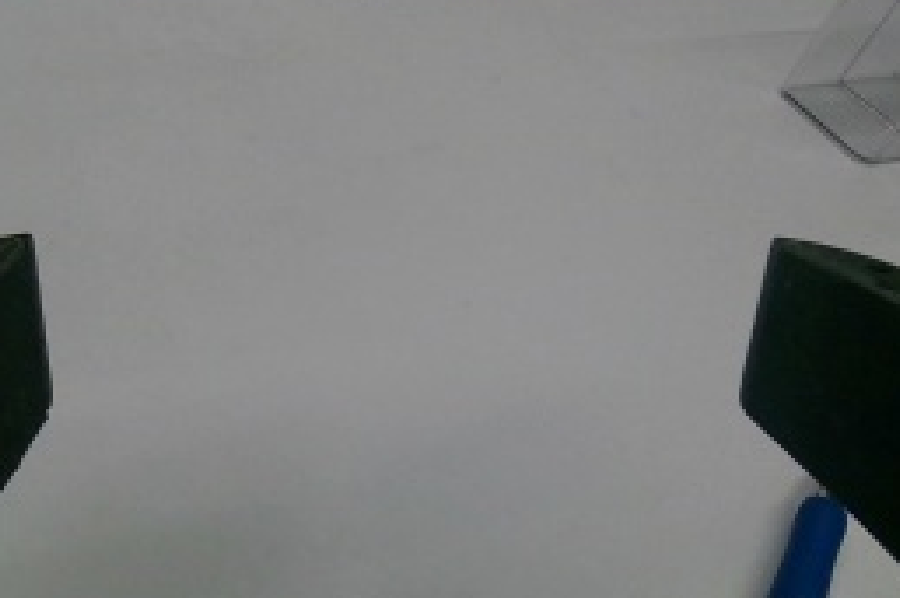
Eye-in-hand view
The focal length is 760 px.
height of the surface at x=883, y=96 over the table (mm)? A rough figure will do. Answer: 24 millimetres
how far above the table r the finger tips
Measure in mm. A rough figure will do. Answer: 99 millimetres
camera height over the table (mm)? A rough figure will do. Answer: 184 millimetres
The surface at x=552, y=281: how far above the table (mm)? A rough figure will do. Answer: 0 millimetres
